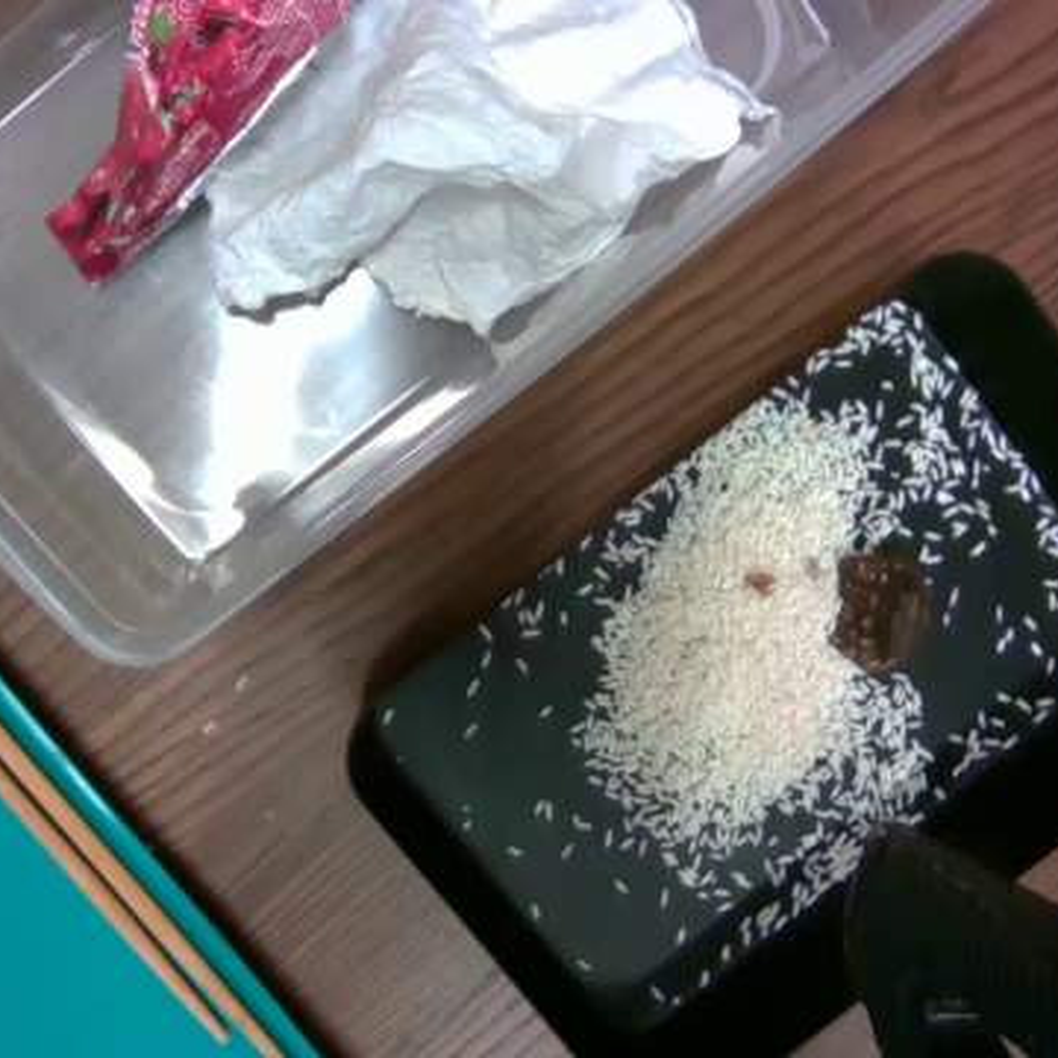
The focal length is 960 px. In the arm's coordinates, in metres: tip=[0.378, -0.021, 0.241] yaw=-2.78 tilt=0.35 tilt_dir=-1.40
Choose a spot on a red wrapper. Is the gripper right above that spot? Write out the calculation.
Red wrapper: pixel (216, 48)
Where the gripper would land: (343, 563)
Error right in the image ≈ -0.041 m
Error up in the image ≈ 0.161 m
Image right, in the arm's axes = (cos(yaw), sin(yaw)) = (cos(-2.78), sin(-2.78)) = (-0.935, -0.354)
Image up, in the arm's axes = (-sin(yaw), cos(yaw)) = (0.354, -0.935)
Move = error right * image right + error up * image up = -0.041 * (-0.935, -0.354) + 0.161 * (0.354, -0.935) = (0.095, -0.136) m
Target = tip + move = (0.378, -0.021) + (0.095, -0.136) = (0.473, -0.157) m
Distance to move = sqrt(0.095^2 + (-0.136)^2) = 0.166 m
Lined up (within 0.02 m)? 0.166 >= 0.02, so no
